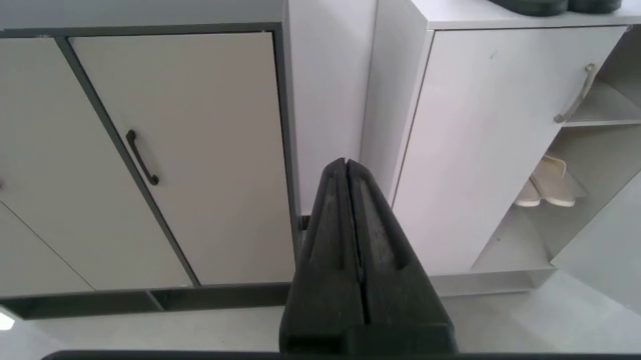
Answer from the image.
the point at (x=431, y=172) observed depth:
20.6 inches.
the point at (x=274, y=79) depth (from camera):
15.8 inches.
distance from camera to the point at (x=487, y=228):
26.0 inches.
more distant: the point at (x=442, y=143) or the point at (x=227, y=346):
The point at (x=227, y=346).
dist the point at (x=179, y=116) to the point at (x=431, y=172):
15.0 inches.
